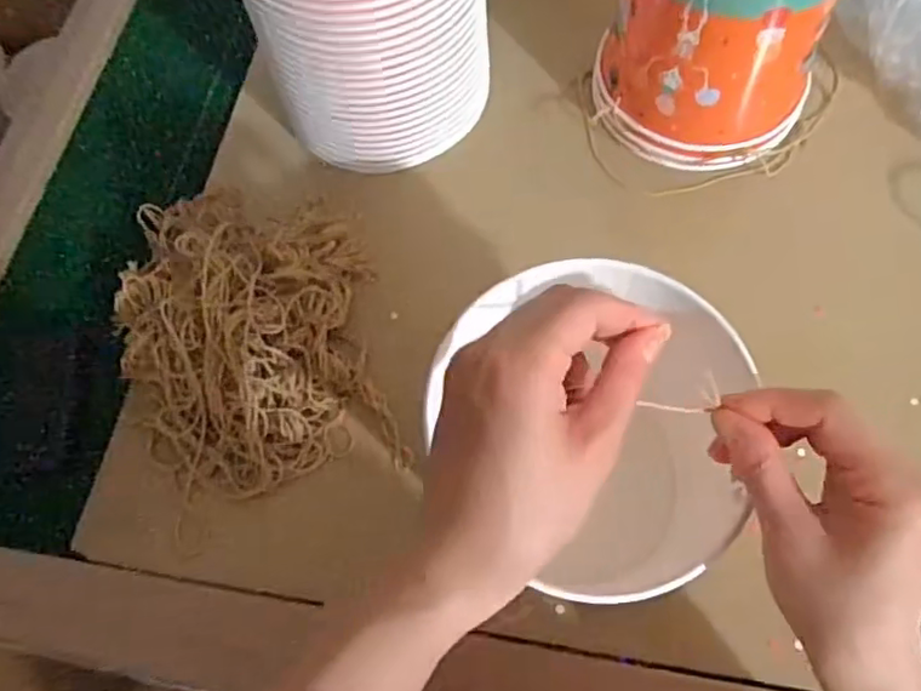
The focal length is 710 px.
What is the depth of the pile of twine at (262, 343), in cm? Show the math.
Opposite edges: (235, 192), (235, 496)
Real size ≈ 21.0 cm
Apparent size = 496 - 192 = 304 px
Depth = focal length * real size / apparent size = 710 * 21.0 / 304 = 49.0 cm
